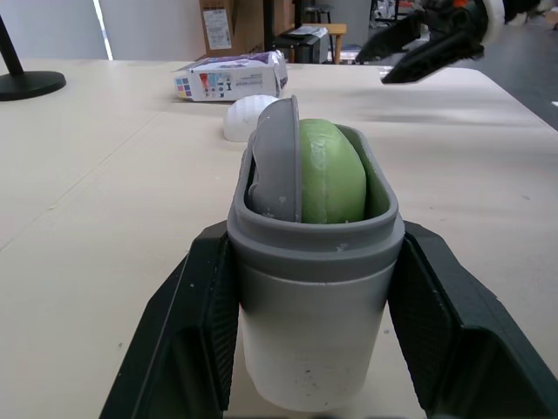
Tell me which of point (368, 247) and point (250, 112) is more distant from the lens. point (250, 112)
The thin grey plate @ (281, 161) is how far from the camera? roughly 0.077 m
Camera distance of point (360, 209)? roughly 0.083 m
